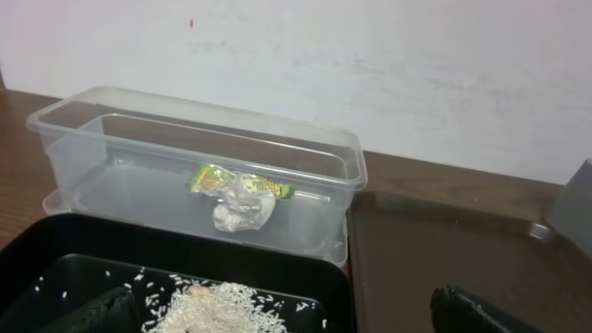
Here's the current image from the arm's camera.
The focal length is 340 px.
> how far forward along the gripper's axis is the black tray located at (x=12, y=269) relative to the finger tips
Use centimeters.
13.3 centimeters.
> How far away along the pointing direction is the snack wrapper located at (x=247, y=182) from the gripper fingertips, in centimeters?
20.4 centimeters.
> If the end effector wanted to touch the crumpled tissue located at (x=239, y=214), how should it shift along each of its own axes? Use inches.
1.7 inches left; 4.0 inches down; 8.5 inches forward.
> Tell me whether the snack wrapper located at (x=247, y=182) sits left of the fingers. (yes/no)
Yes.
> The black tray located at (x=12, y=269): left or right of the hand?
Left.
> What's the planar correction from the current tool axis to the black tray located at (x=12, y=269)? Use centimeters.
21.1 centimeters left; 10.1 centimeters down.
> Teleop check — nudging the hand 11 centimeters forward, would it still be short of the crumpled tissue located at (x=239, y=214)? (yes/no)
Yes.
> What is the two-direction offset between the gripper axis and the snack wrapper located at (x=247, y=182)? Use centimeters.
3.1 centimeters left; 5.9 centimeters down.
